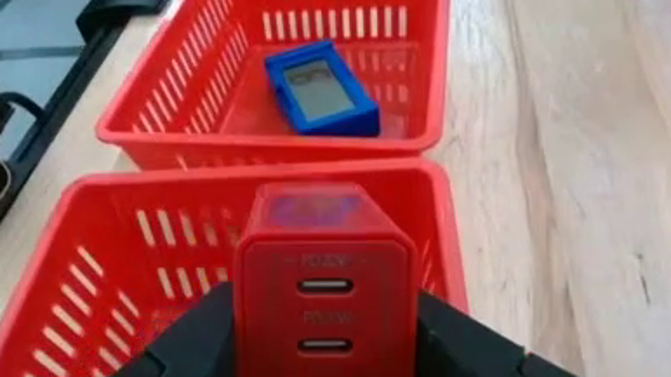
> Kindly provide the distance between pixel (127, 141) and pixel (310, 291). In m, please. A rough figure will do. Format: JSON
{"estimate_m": 0.12}
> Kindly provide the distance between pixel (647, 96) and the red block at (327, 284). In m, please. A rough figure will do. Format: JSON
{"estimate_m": 0.22}
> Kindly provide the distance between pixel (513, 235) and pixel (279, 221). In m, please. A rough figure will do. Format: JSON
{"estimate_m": 0.14}
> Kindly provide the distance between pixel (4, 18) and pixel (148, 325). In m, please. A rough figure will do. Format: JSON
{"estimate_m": 2.53}
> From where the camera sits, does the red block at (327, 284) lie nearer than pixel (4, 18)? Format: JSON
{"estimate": true}
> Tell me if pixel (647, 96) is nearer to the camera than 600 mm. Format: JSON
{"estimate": true}
